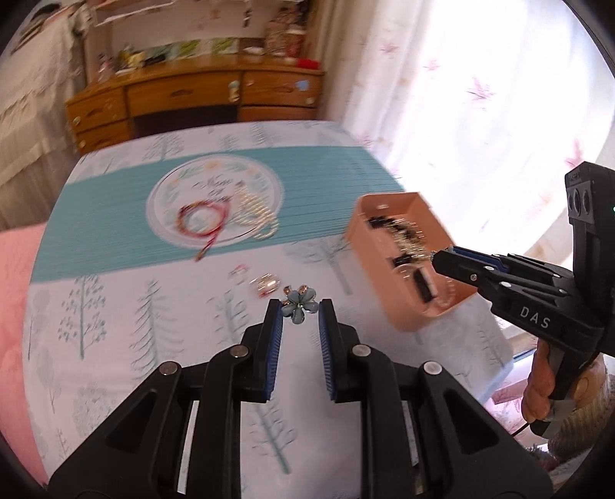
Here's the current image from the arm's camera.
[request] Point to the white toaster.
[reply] Not in the image
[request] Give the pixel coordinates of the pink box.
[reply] (404,311)
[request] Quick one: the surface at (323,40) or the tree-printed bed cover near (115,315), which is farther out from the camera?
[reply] The surface at (323,40)
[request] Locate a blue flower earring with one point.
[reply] (300,306)
